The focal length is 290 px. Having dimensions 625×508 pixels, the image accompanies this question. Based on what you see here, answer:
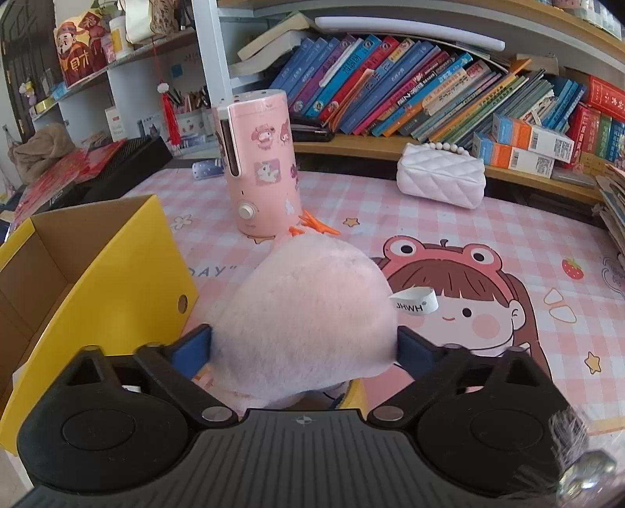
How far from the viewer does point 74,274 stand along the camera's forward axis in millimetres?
295

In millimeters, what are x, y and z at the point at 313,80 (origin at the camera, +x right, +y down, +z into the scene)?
(20, -320, 451)

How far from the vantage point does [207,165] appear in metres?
0.494

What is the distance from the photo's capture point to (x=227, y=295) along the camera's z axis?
280 mm

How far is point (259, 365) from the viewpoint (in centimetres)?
10.8

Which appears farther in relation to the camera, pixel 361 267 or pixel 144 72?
pixel 144 72

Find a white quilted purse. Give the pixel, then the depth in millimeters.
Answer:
(441,178), 332 millimeters

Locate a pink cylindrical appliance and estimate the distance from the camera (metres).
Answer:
(260, 164), 0.287 metres

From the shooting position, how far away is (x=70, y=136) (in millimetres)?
757

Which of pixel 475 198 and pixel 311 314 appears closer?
pixel 311 314

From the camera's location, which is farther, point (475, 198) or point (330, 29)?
point (330, 29)

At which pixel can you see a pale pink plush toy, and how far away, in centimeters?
(309, 313), 10.5 centimeters

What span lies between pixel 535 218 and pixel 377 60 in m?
0.354

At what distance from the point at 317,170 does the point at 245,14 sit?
0.355 metres

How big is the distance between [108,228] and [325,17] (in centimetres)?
41.3

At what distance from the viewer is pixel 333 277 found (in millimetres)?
109

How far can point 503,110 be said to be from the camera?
350 mm

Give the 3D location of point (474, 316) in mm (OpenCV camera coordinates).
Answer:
(156, 51, 228)

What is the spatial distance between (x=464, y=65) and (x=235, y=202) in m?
0.413

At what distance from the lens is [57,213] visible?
23.7cm

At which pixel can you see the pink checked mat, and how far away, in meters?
(508, 242), 0.295 meters
